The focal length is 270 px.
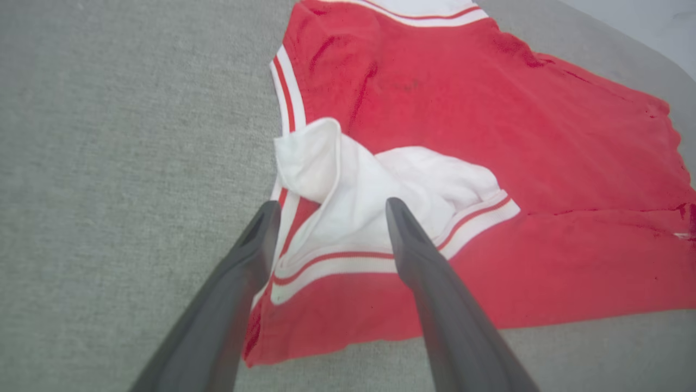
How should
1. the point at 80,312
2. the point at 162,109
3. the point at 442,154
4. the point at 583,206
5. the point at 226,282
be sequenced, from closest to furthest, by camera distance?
the point at 226,282 → the point at 80,312 → the point at 162,109 → the point at 442,154 → the point at 583,206

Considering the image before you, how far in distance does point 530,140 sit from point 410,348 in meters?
0.19

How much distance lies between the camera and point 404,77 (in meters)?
0.20

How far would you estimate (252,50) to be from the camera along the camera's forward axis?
0.18 m

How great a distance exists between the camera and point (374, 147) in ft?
0.57

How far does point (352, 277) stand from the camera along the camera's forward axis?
0.14 metres

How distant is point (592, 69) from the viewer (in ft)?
0.95

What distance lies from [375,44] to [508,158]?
0.430 feet

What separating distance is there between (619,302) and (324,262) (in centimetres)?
23.0

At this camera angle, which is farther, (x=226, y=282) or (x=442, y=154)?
(x=442, y=154)

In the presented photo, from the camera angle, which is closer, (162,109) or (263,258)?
(263,258)

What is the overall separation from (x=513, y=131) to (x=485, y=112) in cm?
2.9

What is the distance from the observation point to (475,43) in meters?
0.24

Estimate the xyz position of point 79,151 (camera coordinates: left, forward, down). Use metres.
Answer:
(0.139, 0.134, -0.018)

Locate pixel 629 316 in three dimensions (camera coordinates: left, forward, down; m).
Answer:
(-0.237, 0.207, 0.110)

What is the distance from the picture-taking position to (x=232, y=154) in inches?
6.01

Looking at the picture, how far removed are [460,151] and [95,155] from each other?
222mm

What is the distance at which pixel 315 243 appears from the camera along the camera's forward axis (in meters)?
0.14

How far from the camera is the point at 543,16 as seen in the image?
30.7 centimetres

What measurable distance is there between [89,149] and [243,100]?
0.08m

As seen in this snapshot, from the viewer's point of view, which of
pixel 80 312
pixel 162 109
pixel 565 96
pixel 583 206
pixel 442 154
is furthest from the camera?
pixel 565 96

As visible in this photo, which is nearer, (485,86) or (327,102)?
(327,102)

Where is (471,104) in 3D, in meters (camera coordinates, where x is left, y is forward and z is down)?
(-0.100, 0.212, -0.065)
